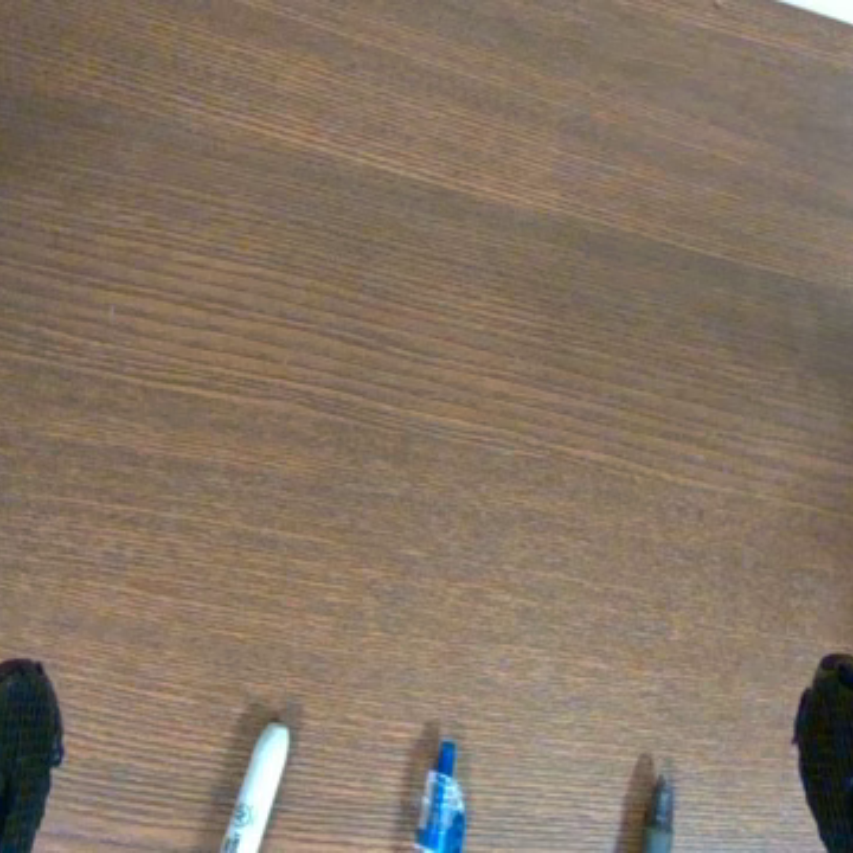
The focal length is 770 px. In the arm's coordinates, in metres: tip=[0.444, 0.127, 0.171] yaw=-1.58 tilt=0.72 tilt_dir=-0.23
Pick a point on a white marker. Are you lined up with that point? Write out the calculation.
White marker: at (266, 766)
Going straight down, the gripper lands at: (336, 646)
Offset right in the picture: about -0.022 m
Offset up in the picture: about -0.037 m
Picture right, in the arm's axes = (cos(yaw), sin(yaw)) = (cos(-1.58), sin(-1.58)) = (-0.009, -1.000)
Picture up, in the arm's axes = (-sin(yaw), cos(yaw)) = (1.000, -0.009)
Move = offset right * picture right + offset up * picture up = -0.022 * (-0.009, -1.000) + (-0.037) * (1.000, -0.009) = (-0.037, 0.022) m
Target = tip + move = (0.444, 0.127) + (-0.037, 0.022) = (0.407, 0.149) m
Distance to move = sqrt((-0.037)^2 + 0.022^2) = 0.043 m
Lined up (within 0.02 m)? 0.043 >= 0.02, so no
